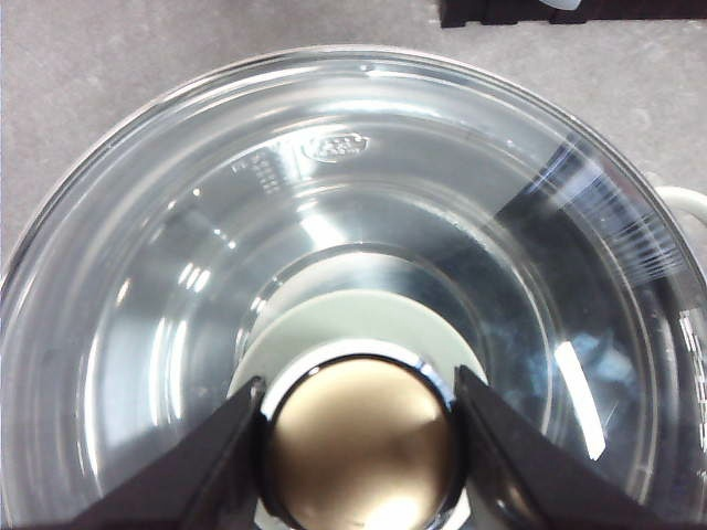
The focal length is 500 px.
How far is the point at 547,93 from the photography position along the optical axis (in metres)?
0.332

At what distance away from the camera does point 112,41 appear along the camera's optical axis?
1.072 feet

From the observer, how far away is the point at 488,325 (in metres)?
0.250

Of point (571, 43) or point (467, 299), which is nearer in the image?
point (467, 299)

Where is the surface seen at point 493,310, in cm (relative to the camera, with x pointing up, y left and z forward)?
(-2.3, -6.2, 24.7)

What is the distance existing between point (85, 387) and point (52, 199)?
0.066 m

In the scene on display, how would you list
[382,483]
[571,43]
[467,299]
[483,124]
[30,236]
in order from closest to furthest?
1. [382,483]
2. [30,236]
3. [483,124]
4. [467,299]
5. [571,43]

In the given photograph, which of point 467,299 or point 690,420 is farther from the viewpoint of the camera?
point 467,299

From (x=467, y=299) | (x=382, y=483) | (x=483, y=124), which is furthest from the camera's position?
(x=467, y=299)

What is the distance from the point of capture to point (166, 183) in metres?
0.180

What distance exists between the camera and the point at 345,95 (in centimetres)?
18.1

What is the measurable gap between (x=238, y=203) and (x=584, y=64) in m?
0.263

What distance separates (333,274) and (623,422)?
134 millimetres

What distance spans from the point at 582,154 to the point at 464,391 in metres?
0.117

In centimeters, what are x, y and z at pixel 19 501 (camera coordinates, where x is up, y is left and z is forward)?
(-7.5, 11.1, 15.8)

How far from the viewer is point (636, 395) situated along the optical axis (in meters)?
0.189

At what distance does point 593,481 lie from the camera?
7.3cm

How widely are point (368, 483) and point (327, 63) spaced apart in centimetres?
13.9

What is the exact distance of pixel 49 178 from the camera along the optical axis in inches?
12.41

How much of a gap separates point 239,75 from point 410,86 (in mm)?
60

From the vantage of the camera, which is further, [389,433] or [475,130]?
[475,130]

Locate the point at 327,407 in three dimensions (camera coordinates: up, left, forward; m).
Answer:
(-0.028, 0.008, 0.096)

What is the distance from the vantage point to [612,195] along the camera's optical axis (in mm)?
180
